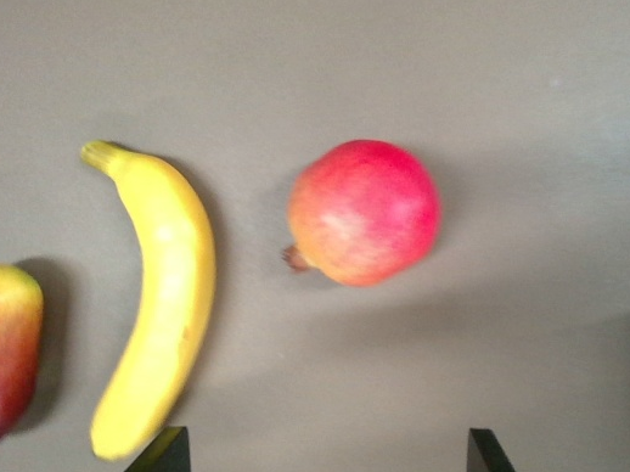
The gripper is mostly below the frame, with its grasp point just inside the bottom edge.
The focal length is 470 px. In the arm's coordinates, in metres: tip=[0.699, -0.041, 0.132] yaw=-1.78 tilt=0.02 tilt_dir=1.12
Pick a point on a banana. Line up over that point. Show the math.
Banana: at (159, 301)
Where the gripper would land: (346, 356)
Offset right in the image ≈ -0.100 m
Offset up in the image ≈ 0.042 m
Image right, in the arm's axes = (cos(yaw), sin(yaw)) = (cos(-1.78), sin(-1.78)) = (-0.208, -0.978)
Image up, in the arm's axes = (-sin(yaw), cos(yaw)) = (0.978, -0.208)
Move = offset right × image right + offset up × image up = -0.100 × (-0.208, -0.978) + 0.042 × (0.978, -0.208) = (0.062, 0.089) m
New position = tip + move = (0.699, -0.041) + (0.062, 0.089) = (0.761, 0.048) m
Distance to move = √(0.062² + 0.089²) = 0.108 m
Lined up before moving (within 0.02 m)? 0.108 ≥ 0.02, so no
